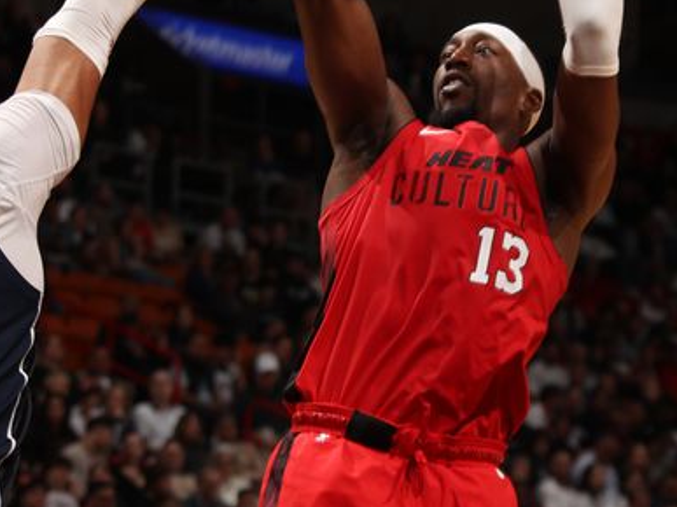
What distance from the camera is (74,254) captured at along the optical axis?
44.4 feet

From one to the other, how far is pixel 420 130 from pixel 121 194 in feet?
38.8

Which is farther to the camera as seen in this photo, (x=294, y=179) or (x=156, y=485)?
(x=294, y=179)

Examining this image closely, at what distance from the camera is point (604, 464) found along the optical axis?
523 inches

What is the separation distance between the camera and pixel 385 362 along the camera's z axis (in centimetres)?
399

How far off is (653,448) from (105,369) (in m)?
4.61

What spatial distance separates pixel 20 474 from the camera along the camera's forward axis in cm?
1008

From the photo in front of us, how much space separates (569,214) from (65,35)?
1.26 m

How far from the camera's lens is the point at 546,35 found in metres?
22.8

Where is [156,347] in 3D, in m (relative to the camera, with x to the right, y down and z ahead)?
(-1.17, 0.60, 12.51)

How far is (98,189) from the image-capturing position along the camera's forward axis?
14.2 metres

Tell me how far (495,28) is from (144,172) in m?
11.4

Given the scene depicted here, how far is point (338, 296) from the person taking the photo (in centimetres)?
411

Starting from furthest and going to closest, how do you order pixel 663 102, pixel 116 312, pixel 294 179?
pixel 663 102, pixel 294 179, pixel 116 312

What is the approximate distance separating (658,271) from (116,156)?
5.77 meters

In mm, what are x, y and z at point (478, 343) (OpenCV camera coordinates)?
(290, 187, 3992)

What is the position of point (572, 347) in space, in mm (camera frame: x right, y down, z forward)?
(1835, 735, 15056)

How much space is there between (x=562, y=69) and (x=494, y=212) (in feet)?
1.17

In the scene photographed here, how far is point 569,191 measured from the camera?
13.9ft

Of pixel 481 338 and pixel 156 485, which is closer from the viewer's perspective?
pixel 481 338

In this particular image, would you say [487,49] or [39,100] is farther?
[487,49]

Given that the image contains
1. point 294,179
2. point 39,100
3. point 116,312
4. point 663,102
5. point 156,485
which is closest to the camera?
point 39,100

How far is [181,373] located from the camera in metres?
12.3
